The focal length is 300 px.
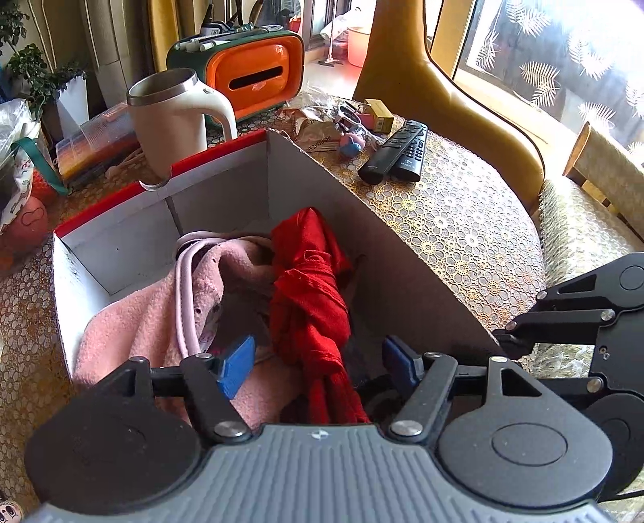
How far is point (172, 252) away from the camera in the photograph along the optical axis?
10.77 inches

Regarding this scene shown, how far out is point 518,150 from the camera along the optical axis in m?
0.657

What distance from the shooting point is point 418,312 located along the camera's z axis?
19.3 cm

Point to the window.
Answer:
(564,60)

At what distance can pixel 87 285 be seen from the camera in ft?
0.647

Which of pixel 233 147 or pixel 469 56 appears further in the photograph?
pixel 469 56

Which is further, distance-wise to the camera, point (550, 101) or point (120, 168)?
point (550, 101)

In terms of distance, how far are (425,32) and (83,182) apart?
34.79 inches

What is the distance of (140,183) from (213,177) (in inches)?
2.55

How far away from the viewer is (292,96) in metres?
0.454

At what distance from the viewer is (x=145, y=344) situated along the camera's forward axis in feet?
0.411

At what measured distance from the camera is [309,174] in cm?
23.0

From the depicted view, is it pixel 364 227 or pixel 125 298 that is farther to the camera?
pixel 364 227

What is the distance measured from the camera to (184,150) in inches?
12.60

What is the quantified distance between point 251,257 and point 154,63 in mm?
1529

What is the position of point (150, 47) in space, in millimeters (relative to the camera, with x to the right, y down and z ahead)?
(-828, -1082, 1001)

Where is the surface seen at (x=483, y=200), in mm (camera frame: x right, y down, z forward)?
(240, -99, 387)

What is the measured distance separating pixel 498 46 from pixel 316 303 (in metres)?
2.480
